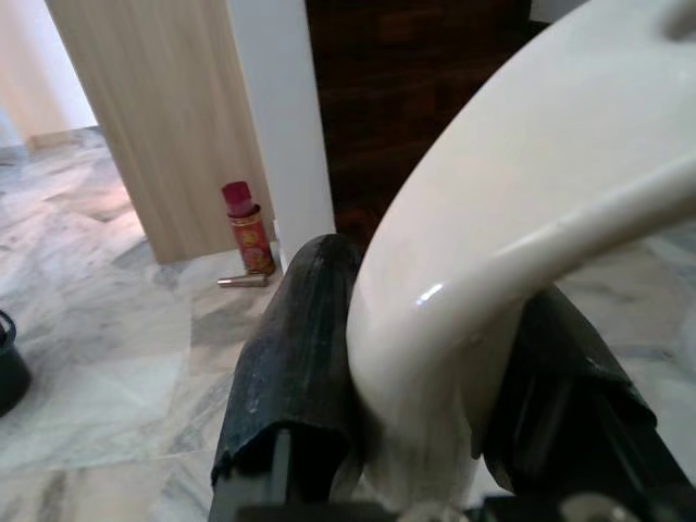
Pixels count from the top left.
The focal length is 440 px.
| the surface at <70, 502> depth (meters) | 0.866 |
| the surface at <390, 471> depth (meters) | 0.067 |
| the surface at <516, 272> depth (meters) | 0.062 |
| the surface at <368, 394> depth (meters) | 0.060 |
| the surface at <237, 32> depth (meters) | 0.830 |
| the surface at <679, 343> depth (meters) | 0.986 |
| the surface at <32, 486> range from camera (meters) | 0.901 |
